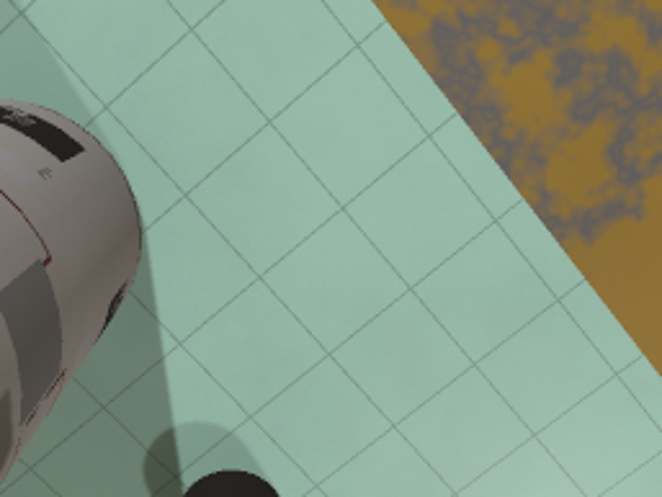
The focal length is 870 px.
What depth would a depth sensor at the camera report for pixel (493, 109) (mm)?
227
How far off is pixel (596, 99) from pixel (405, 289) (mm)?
70
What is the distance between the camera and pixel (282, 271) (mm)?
235
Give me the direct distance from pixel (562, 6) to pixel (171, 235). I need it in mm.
115
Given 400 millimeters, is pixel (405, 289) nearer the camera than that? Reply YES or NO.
YES.
